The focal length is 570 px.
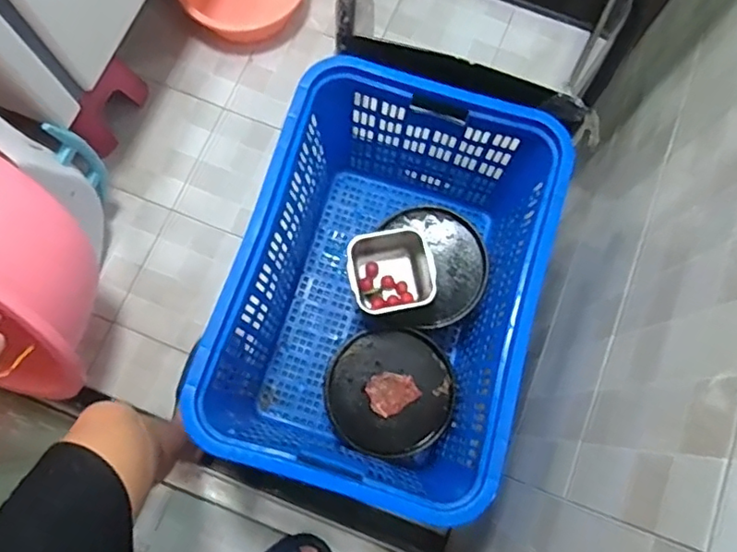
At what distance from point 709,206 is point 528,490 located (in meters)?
0.471

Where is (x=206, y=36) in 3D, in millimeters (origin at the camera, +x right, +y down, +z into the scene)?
(-405, -598, 1424)

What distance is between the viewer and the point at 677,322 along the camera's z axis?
61.8 cm

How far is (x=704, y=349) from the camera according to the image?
55.2 cm

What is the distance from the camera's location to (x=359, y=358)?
1031mm

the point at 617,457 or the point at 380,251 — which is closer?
the point at 617,457

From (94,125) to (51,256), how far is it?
1.630 ft

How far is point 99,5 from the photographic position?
100.6 centimetres

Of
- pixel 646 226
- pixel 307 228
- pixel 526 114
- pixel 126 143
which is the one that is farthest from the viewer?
pixel 126 143

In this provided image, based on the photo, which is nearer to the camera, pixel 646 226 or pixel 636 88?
pixel 646 226

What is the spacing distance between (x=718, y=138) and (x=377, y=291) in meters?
0.581

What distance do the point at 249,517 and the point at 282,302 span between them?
50.3cm

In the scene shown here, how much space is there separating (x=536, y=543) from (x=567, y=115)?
2.110ft

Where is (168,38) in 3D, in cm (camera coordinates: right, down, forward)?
(-48.9, -58.2, 139.6)

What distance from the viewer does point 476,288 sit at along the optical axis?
1055mm

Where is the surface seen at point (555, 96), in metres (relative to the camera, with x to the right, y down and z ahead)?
(0.296, -0.284, 0.902)

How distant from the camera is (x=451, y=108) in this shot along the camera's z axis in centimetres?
96.6

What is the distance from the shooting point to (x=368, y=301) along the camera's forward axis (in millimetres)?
1043

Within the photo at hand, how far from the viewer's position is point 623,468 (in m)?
0.613

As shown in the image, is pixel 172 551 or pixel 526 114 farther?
pixel 172 551

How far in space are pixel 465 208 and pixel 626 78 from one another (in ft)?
1.515

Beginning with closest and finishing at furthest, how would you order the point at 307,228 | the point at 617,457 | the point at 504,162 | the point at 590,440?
the point at 617,457
the point at 590,440
the point at 504,162
the point at 307,228

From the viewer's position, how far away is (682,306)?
62.4cm
